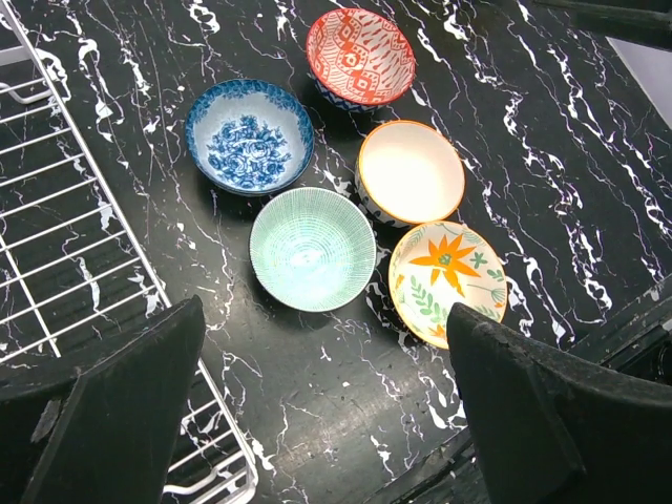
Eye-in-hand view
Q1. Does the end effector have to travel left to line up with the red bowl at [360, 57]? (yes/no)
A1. no

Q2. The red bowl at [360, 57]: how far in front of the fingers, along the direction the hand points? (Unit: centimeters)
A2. About 39.5 cm along the axis.

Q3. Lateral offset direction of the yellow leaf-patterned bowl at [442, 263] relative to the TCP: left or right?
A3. Right!

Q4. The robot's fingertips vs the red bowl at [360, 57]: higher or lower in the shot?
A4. In the shot, the robot's fingertips appear lower than the red bowl at [360, 57].

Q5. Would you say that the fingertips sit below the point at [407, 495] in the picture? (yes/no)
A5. No.

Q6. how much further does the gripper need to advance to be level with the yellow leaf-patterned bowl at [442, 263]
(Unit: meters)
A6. Estimated 0.189 m.

